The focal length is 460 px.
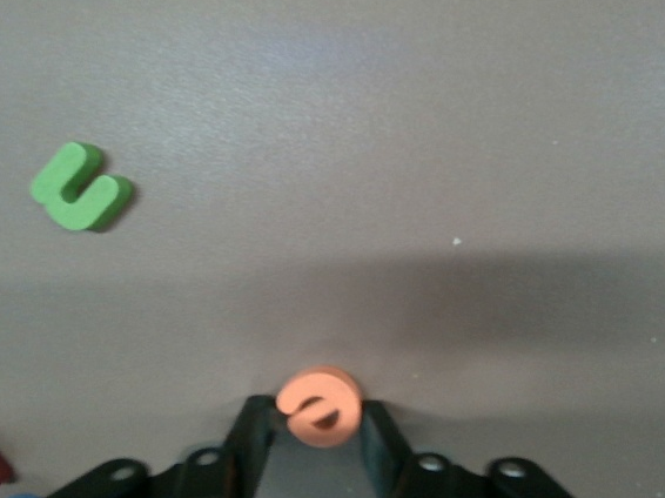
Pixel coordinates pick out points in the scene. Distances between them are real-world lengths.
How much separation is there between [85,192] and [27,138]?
27 millimetres

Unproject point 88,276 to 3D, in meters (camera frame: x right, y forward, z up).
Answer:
(-0.084, 0.159, -0.010)

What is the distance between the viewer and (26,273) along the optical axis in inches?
6.37

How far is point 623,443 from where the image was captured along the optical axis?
0.465 ft

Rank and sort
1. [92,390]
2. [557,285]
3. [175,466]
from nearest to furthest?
[175,466]
[557,285]
[92,390]

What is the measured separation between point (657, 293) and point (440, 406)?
77 millimetres

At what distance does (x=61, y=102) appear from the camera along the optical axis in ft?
0.505

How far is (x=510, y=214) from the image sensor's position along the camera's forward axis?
0.456ft

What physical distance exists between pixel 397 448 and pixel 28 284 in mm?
137

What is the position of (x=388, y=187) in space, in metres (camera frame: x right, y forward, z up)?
(0.018, 0.143, 0.019)

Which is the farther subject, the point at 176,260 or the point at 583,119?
the point at 176,260

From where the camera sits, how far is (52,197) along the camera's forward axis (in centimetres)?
14.8

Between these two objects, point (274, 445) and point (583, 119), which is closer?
point (583, 119)

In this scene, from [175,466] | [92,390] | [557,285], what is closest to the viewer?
[175,466]

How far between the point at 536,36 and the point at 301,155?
0.079m

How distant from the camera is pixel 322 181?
0.145 m

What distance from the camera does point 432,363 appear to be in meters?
0.147

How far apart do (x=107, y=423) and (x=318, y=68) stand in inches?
5.62

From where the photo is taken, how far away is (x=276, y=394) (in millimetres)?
155

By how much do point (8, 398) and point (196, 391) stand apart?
0.235 ft

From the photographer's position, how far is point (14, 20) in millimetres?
153

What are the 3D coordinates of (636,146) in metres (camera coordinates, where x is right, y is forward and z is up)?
(0.091, 0.133, 0.031)
